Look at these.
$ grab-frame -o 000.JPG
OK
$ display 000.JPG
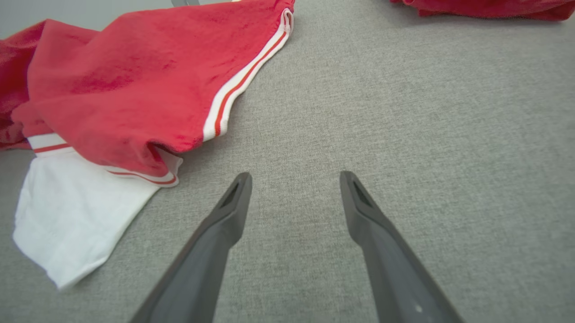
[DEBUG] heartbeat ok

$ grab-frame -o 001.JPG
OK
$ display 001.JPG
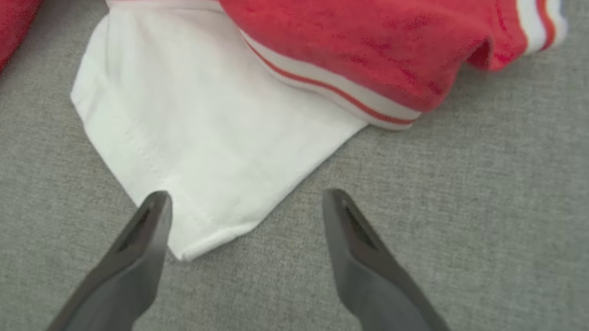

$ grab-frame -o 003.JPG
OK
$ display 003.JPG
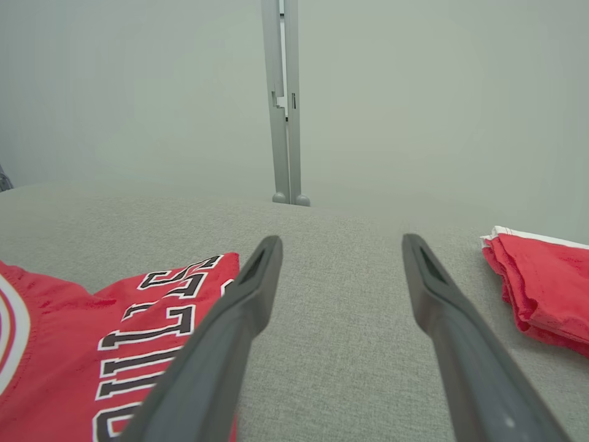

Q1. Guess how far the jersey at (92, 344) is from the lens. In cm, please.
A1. 22.8

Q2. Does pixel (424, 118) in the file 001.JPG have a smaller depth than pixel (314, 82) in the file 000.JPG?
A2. yes

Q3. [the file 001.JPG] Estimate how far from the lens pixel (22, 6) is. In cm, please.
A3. 16.0

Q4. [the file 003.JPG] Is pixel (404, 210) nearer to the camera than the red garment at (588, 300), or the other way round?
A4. red garment at (588, 300)

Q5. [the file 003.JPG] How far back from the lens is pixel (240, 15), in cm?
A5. 68.3

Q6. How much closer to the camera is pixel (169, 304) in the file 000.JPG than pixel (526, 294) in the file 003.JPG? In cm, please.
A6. 17.4

